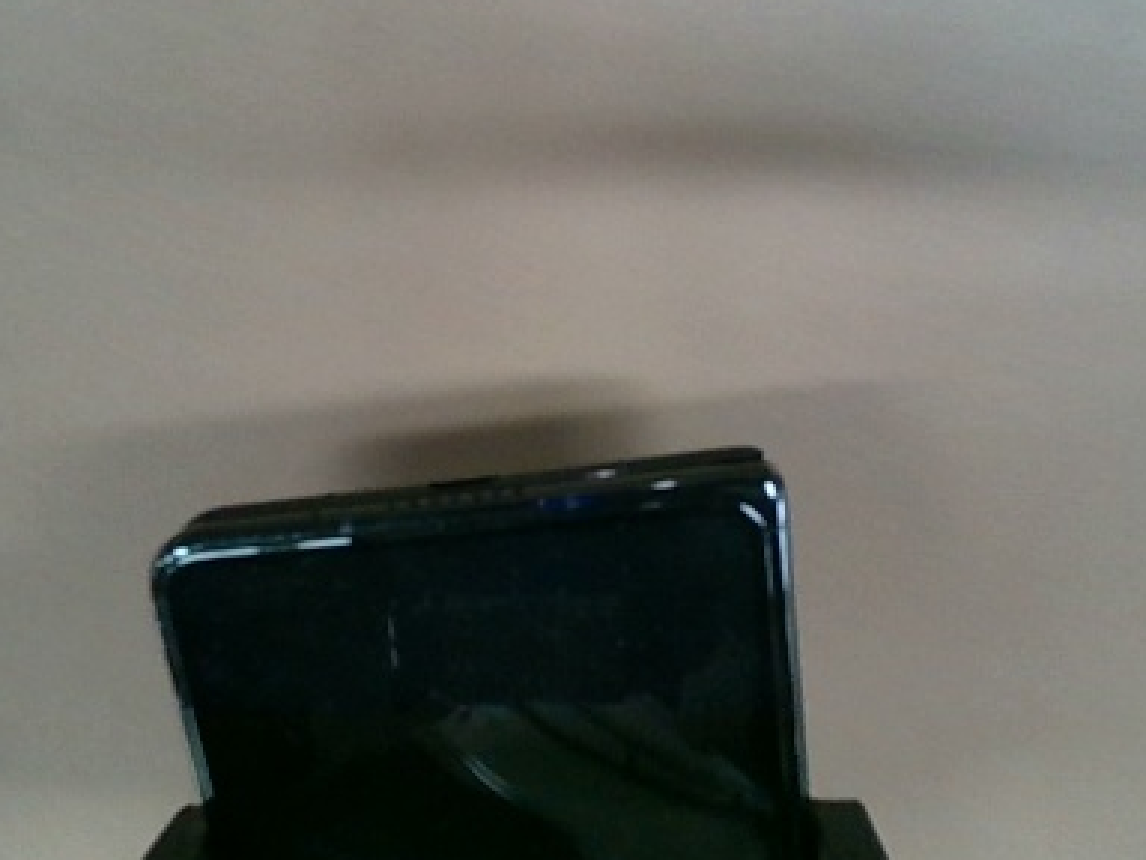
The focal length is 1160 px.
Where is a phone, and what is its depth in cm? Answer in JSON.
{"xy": [493, 727], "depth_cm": 13.3}
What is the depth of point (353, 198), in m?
0.144
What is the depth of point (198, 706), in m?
0.132
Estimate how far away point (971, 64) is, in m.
0.144
